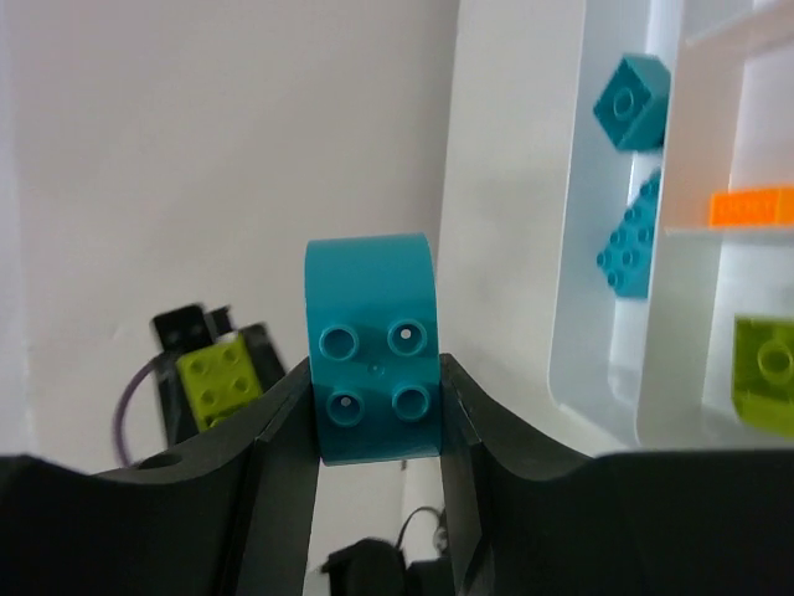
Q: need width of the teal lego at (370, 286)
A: approximately 3.1 cm
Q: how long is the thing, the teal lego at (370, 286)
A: approximately 5.7 cm
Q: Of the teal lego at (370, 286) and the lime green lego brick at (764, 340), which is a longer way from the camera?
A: the lime green lego brick
